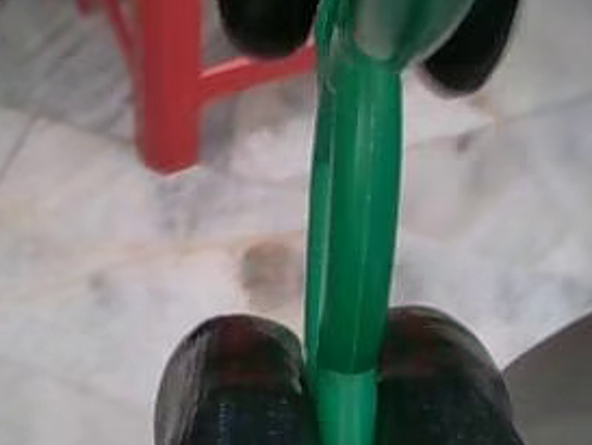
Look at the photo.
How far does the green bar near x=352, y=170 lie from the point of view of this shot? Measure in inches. 3.1
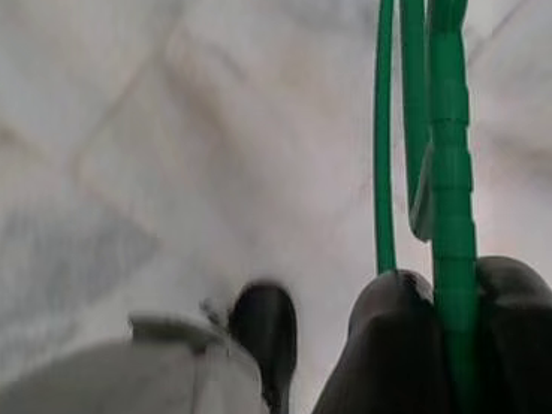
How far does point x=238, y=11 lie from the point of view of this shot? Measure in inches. 27.2
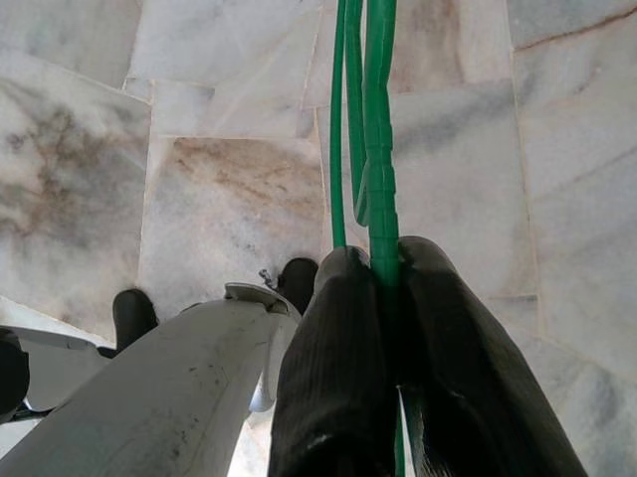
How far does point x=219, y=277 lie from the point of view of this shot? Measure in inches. 26.8
